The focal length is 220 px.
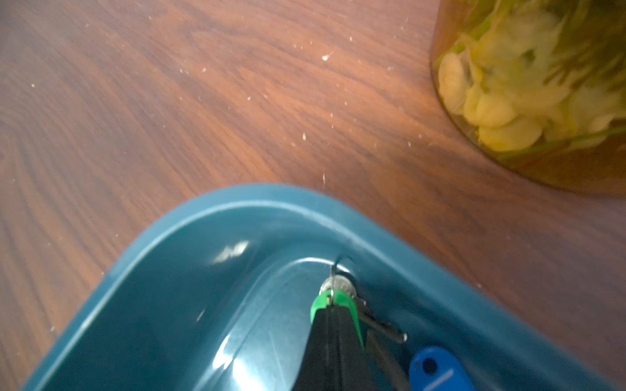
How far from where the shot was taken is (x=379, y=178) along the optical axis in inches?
4.77

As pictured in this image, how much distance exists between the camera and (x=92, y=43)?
0.196 meters

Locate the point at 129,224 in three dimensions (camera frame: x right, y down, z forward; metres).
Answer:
(-0.124, 0.017, 0.142)

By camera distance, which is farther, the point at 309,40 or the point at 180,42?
the point at 180,42

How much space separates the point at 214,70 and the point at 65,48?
0.162 metres

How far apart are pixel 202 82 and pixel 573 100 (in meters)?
0.201

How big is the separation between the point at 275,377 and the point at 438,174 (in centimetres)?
12.6

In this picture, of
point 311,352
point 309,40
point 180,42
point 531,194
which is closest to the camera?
point 311,352

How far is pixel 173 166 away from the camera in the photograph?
14.8cm

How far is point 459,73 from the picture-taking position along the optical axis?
10.3 cm

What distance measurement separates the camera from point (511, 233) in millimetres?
103

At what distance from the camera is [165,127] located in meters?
0.158

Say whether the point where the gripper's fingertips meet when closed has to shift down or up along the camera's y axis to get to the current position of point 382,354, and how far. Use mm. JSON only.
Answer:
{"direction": "down", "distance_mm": 19}

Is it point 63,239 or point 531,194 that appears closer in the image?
point 531,194

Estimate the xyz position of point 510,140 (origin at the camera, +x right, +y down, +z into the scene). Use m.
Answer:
(0.086, -0.023, 0.100)

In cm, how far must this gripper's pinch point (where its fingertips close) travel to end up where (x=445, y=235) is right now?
7.0

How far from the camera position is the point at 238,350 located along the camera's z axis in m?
0.113

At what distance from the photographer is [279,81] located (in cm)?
15.0

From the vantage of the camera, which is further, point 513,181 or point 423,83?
point 423,83

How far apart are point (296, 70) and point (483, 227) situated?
0.462 feet

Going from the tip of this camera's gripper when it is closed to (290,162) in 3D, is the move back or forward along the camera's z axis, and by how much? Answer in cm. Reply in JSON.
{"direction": "forward", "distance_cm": 3.8}

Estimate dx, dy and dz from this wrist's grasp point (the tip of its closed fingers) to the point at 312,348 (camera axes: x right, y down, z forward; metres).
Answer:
(-0.003, -0.006, -0.026)

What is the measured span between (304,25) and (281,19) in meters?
0.021

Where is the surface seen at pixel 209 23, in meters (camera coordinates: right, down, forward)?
(-0.090, -0.130, 0.177)

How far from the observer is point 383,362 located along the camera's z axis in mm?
103

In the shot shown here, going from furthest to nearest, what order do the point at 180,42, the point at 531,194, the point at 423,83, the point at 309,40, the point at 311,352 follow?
1. the point at 180,42
2. the point at 309,40
3. the point at 423,83
4. the point at 531,194
5. the point at 311,352

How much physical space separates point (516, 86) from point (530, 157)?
0.112ft
